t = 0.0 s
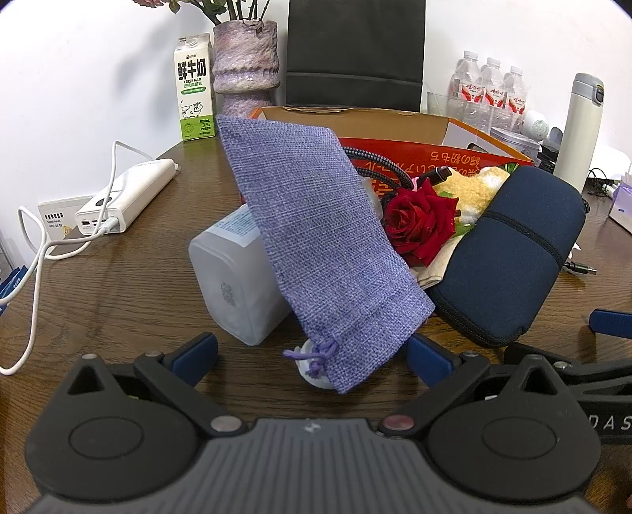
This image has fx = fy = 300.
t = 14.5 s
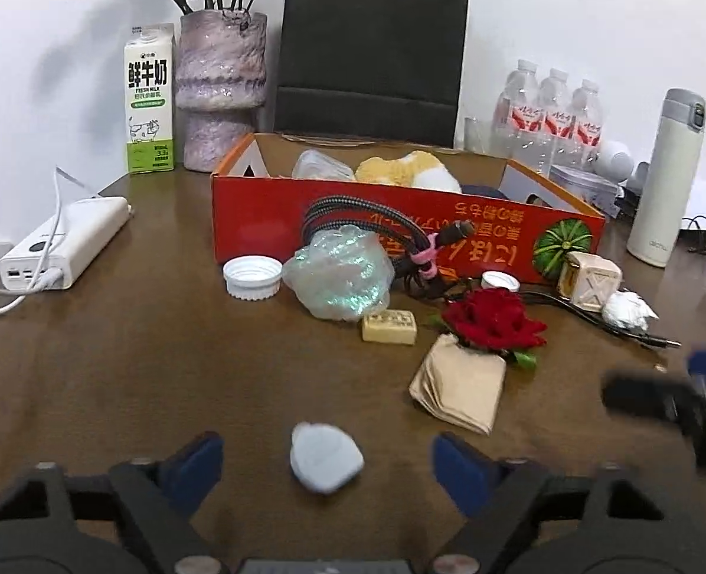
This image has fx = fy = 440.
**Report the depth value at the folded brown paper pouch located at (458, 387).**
218mm or so.

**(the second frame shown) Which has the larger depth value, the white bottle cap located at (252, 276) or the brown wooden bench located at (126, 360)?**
Looks like the white bottle cap.

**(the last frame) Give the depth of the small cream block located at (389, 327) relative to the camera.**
It's roughly 259mm from the lens.

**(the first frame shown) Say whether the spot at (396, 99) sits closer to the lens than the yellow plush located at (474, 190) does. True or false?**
false

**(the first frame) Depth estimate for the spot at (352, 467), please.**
46mm or so.

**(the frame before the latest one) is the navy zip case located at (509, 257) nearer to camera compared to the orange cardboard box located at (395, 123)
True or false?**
true

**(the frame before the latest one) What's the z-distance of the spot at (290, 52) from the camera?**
Looks like 434mm.

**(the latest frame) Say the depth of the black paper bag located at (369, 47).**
It's 545mm away.

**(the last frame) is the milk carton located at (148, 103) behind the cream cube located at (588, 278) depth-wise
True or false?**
true

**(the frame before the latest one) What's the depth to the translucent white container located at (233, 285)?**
It's 128mm away.

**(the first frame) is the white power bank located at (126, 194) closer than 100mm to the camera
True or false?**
false

